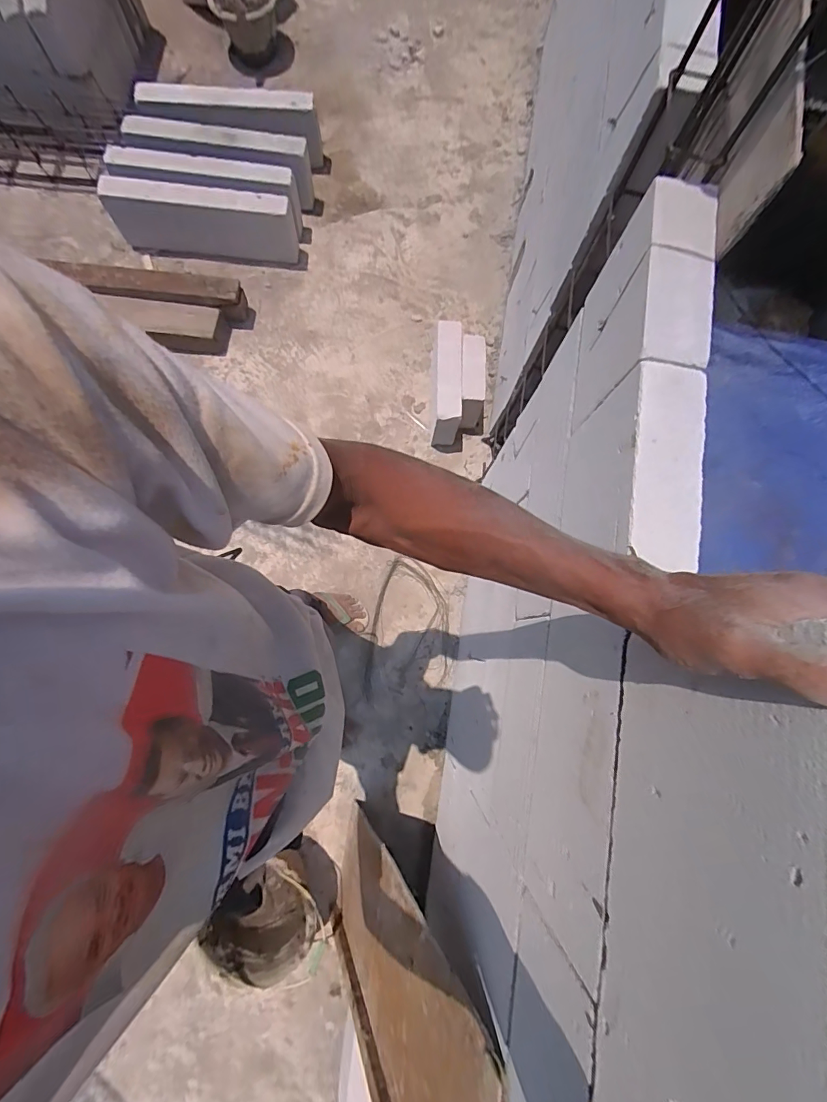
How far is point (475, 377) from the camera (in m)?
1.42
